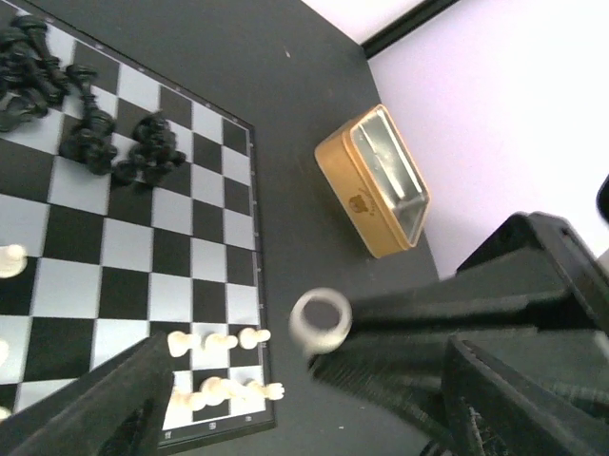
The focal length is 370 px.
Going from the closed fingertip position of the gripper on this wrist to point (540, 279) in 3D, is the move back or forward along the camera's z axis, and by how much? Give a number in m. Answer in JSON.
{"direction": "forward", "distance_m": 0.020}

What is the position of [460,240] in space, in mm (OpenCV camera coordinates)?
(305, 20, 736)

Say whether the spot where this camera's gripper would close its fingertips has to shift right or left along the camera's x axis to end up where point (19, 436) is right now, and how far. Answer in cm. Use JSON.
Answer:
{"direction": "left", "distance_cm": 4.2}

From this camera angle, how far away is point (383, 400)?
4.46 inches

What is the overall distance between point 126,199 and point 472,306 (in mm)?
222

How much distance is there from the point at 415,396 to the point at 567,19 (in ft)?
2.561

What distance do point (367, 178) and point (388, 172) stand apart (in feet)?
0.612

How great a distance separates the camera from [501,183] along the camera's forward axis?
2.272 ft

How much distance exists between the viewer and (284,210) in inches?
15.78

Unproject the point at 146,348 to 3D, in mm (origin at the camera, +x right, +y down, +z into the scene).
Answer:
(-37, 28, 87)

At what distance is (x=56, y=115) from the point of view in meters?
0.228

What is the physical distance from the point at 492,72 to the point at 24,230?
30.44 inches

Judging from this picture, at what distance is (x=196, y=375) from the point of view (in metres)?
0.247

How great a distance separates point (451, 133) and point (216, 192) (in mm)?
590

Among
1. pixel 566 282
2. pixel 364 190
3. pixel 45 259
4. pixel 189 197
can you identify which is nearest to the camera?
pixel 566 282

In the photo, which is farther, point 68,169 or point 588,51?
point 588,51

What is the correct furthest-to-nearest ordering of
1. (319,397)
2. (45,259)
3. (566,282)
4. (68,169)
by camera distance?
(319,397), (68,169), (45,259), (566,282)

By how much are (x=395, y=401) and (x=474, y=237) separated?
0.679m

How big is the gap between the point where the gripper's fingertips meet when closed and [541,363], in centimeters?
6.1

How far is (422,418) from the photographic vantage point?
0.115m

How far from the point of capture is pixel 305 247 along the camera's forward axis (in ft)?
1.345

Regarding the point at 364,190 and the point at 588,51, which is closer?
the point at 364,190

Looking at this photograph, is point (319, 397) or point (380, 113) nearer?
point (319, 397)

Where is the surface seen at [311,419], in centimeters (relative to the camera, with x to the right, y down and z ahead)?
(0.5, 17.2, 33.6)

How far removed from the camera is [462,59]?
73.2 centimetres

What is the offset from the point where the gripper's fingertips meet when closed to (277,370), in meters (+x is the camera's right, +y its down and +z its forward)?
(-0.025, 0.087, 0.225)

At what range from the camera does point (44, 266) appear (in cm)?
19.8
